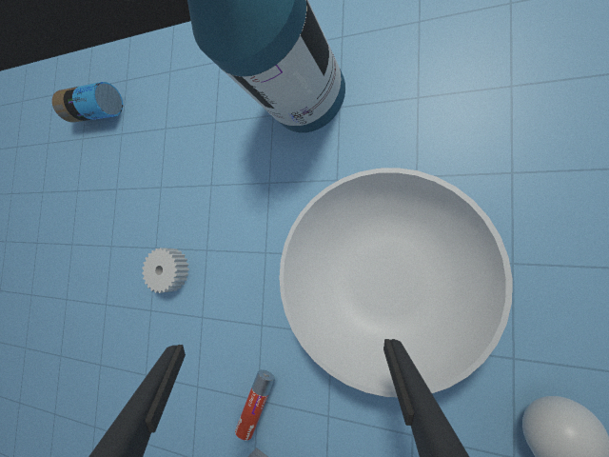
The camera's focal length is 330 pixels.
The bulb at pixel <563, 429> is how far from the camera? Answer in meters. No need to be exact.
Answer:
Approx. 0.16 m
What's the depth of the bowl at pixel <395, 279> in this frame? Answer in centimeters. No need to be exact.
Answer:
Approx. 23 cm
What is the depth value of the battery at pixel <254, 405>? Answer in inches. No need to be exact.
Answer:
Approx. 10 in
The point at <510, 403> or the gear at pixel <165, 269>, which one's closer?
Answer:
The point at <510, 403>
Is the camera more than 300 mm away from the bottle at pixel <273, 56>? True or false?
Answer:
False
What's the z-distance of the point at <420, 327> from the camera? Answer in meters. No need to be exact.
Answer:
Approx. 0.22 m
